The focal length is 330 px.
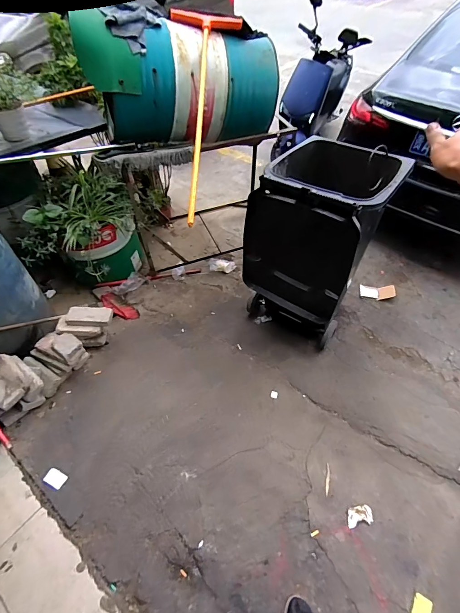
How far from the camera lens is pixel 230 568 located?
4.235 ft

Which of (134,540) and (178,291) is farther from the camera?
(178,291)

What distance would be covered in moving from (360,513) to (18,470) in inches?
60.98

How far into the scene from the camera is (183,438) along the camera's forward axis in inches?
64.70

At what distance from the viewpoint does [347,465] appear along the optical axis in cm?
160.6

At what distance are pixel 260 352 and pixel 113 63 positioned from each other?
1.665 meters

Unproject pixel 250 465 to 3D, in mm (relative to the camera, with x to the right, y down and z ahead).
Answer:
(101, 770, 1586)

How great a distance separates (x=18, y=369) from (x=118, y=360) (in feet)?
1.671

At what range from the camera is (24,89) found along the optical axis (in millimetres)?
1794

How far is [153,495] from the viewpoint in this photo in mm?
1468

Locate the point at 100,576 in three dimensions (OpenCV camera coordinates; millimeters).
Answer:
(-498, 1038, 1253)

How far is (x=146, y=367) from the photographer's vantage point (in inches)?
76.31

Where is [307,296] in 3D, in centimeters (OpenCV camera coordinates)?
(41.7, -5.3, 176.0)

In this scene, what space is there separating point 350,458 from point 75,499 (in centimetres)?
129.8

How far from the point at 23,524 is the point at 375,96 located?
3236 millimetres

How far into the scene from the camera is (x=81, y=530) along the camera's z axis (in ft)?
4.435

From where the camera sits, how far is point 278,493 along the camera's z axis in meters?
1.496

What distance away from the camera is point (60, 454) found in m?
1.581

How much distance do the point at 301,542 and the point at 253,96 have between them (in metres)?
2.130

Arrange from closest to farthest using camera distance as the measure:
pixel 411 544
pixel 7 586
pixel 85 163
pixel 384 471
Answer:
1. pixel 7 586
2. pixel 411 544
3. pixel 384 471
4. pixel 85 163

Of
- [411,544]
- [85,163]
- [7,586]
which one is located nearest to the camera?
[7,586]

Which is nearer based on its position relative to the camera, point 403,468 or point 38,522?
point 38,522

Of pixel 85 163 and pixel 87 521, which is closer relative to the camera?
pixel 87 521
